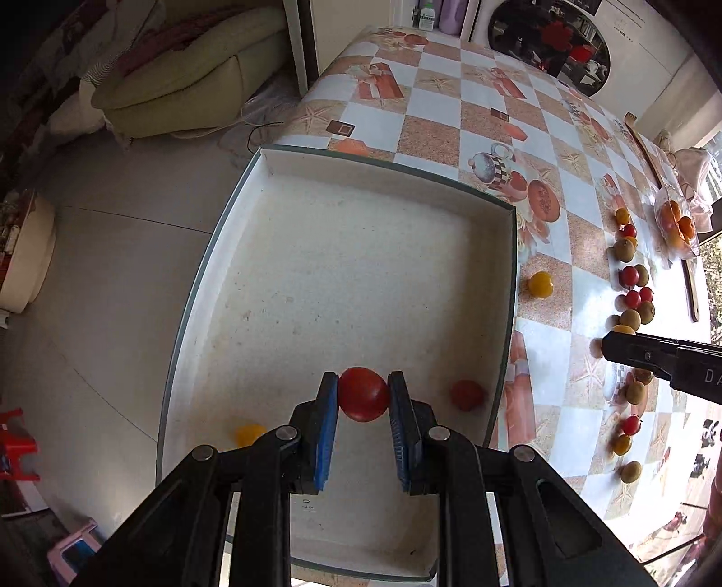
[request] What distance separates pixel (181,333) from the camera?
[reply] 15.4 cm.
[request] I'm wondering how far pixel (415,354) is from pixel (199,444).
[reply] Looks like 17.8 cm.
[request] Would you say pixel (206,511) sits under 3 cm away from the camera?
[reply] no
